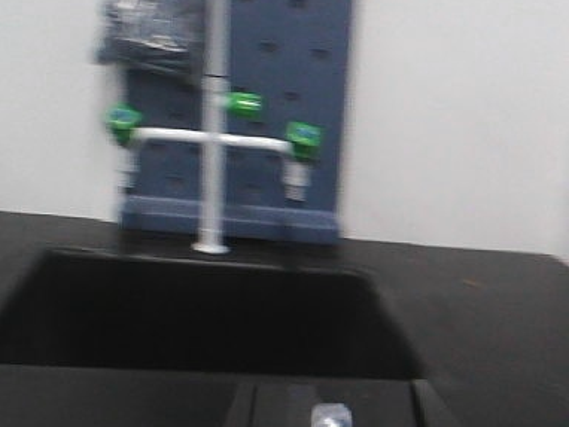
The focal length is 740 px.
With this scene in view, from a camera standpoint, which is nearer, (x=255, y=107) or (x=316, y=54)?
(x=255, y=107)

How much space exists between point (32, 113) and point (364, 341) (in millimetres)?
698

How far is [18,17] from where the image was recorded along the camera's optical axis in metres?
1.28

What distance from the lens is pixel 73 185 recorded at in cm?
135.5

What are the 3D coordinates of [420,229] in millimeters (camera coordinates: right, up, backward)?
(268, -32, -1426)

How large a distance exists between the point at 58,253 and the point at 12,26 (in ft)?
1.36

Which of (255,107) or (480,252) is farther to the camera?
(480,252)

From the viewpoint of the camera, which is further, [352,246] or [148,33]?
[352,246]

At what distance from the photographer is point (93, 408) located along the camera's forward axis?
2.287 ft

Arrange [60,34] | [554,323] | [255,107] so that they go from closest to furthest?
1. [554,323]
2. [255,107]
3. [60,34]

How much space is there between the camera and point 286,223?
1307mm

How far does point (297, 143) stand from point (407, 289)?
0.30 m

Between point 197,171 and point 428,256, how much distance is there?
44.6 cm

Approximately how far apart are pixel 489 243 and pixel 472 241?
3.4cm

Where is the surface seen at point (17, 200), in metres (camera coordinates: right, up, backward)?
(-0.473, 0.023, -1.352)

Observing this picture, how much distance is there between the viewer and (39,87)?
4.300ft

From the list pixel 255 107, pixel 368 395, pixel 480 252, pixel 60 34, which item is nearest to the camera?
pixel 368 395

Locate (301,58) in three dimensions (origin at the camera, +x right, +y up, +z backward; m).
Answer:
(0.032, 0.273, -1.311)

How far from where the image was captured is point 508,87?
4.526ft

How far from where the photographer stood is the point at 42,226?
50.19 inches

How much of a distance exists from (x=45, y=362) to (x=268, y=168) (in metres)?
0.51

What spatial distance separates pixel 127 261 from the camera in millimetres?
1154

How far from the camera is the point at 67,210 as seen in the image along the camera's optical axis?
4.475 feet
